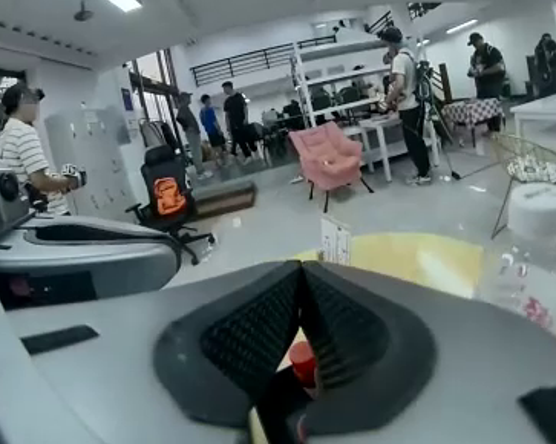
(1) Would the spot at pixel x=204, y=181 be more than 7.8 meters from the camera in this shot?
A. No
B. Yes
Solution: A.
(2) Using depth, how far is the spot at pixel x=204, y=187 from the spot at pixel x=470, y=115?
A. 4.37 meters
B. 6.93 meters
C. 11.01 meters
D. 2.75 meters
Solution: A.
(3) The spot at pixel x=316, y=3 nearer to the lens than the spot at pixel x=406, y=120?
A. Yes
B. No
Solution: B.
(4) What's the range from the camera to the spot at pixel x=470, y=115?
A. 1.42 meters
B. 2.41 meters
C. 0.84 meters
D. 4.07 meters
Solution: B.
